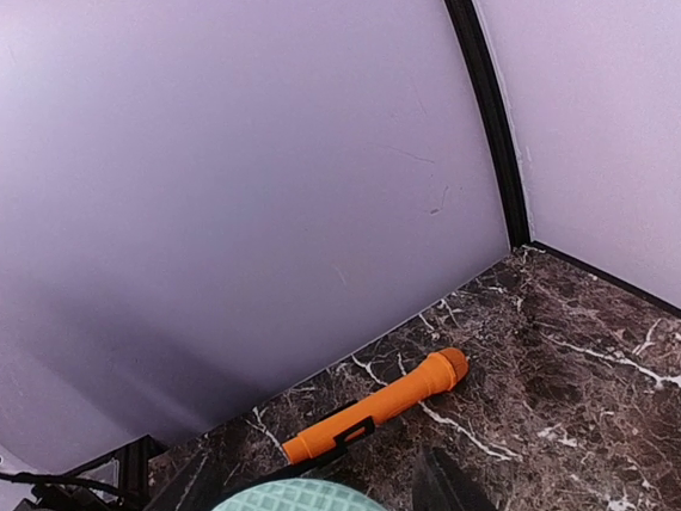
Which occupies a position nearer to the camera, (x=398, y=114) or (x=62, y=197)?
(x=62, y=197)

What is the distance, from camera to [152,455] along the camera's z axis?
0.535 meters

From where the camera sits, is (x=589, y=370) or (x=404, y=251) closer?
(x=589, y=370)

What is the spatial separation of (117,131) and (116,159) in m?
0.034

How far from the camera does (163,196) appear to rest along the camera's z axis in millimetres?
472

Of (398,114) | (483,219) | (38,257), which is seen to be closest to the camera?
(38,257)

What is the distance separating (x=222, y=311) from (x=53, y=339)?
10.04 inches

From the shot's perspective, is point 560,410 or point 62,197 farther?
point 62,197

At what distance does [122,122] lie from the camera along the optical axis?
1.390 ft

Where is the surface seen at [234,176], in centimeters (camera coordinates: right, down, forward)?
(-13.3, -10.1, 49.9)

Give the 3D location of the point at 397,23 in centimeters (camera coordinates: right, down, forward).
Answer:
(8.3, -32.5, 50.9)

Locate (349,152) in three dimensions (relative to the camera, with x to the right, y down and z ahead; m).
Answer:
(0.013, -0.140, 0.545)

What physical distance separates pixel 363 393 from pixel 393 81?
424mm

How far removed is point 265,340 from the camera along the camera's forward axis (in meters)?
0.589

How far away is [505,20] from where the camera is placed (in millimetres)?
477

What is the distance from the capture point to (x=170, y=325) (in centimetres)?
52.6

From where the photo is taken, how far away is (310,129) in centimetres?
51.5

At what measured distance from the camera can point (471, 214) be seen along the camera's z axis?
2.157 feet

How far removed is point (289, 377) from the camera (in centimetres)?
62.6

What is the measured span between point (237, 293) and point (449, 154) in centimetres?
37.9

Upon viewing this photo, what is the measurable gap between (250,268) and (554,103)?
0.478 meters

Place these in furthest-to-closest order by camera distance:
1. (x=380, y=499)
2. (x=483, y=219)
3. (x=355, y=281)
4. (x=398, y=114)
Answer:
1. (x=483, y=219)
2. (x=355, y=281)
3. (x=398, y=114)
4. (x=380, y=499)

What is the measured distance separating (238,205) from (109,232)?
0.563 ft
